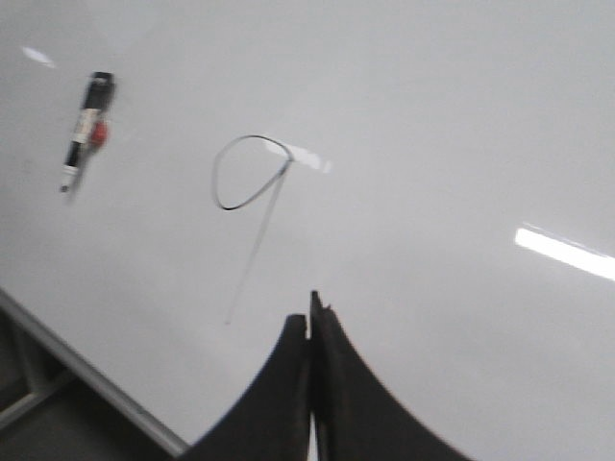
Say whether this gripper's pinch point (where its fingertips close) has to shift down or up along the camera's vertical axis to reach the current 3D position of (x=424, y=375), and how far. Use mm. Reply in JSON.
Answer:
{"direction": "down", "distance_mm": 85}

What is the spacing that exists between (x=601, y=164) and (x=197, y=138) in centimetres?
35.3

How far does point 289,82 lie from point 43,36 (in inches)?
14.89

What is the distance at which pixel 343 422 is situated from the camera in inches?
2.75

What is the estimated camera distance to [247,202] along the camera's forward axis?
0.45m

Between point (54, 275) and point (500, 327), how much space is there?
0.48 metres

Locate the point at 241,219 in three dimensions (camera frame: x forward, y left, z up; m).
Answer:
(0.452, 0.060, 0.000)

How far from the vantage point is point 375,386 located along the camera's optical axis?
8.0 cm

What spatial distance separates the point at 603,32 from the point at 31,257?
0.62 metres

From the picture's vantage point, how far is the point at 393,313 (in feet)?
1.23

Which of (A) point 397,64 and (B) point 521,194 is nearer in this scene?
(B) point 521,194

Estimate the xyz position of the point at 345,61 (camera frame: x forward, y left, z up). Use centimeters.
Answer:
(42.0, -3.6, 13.9)

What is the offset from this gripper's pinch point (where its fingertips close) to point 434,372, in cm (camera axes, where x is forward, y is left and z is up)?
(23.6, -9.4, -8.1)

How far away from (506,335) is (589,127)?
0.516ft

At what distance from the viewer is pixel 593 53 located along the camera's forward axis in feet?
1.12

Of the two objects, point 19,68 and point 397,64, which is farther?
point 19,68

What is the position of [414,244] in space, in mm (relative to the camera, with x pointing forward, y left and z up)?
(374, -87, -20)

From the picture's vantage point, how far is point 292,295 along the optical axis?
1.373ft

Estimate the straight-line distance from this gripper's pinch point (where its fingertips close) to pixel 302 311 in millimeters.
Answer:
300

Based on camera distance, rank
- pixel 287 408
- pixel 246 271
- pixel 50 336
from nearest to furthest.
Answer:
pixel 287 408 → pixel 246 271 → pixel 50 336

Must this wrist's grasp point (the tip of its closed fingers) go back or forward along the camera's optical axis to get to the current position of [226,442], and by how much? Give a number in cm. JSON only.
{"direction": "back", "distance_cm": 5.1}

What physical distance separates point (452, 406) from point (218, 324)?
0.22 meters

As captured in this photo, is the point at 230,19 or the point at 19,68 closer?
the point at 230,19

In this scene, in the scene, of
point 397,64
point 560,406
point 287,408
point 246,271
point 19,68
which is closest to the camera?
point 287,408

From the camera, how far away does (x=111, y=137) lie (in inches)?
21.23

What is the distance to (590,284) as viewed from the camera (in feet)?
1.04

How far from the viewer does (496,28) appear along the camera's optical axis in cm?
37.1
